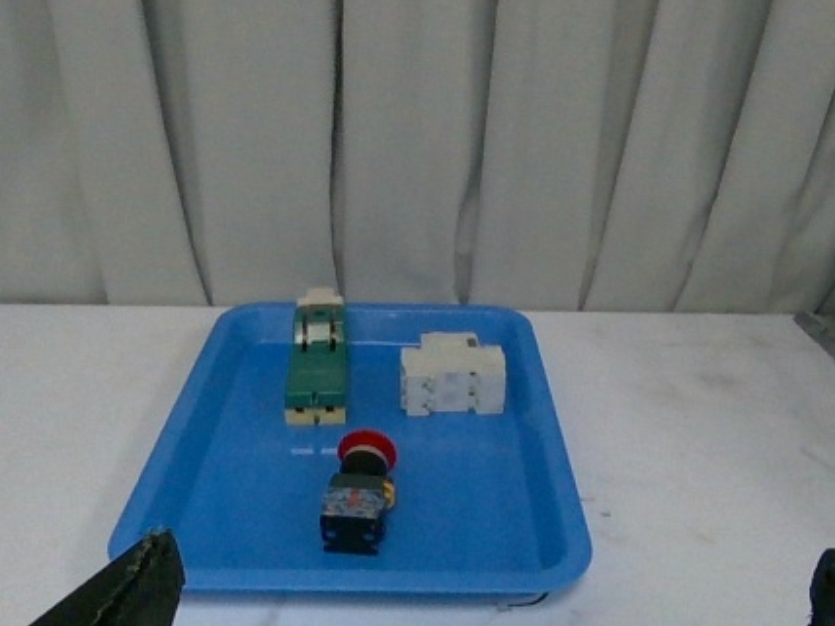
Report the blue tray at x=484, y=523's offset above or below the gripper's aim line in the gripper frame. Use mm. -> 261 mm down
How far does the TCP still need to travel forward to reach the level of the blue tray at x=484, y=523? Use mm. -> 308 mm
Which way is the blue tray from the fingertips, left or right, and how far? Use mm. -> 38 mm right
